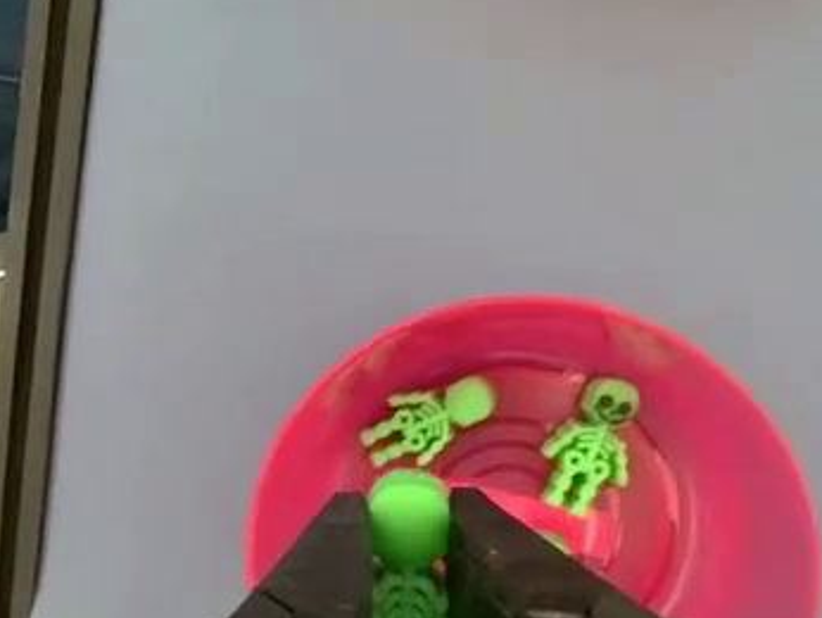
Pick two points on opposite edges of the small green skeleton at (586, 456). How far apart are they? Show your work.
True span ≈ 3.3 cm
Opposite edges: (579, 514), (596, 378)
Span in the image = √((596 - 579)² + (514 - 378)²) = 137 px
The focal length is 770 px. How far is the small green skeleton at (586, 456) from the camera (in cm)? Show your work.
Distance = focal length × true span / span in the image = 770 × 3.3 / 137 = 18.5 cm
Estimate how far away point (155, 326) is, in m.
0.218
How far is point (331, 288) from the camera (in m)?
0.206
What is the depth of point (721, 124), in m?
0.183
